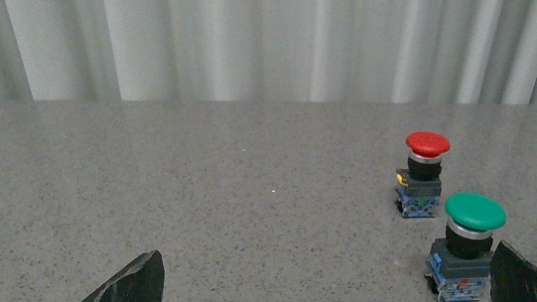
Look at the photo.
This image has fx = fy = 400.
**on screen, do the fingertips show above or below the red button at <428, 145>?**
below

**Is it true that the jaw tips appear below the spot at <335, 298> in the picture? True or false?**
false

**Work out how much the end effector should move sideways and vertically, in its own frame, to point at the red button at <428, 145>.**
11.7 cm right, 8.2 cm down

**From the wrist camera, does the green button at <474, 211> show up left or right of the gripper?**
right

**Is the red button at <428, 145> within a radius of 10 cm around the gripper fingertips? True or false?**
false

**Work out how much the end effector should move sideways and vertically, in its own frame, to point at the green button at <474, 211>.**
11.6 cm right, 8.2 cm down

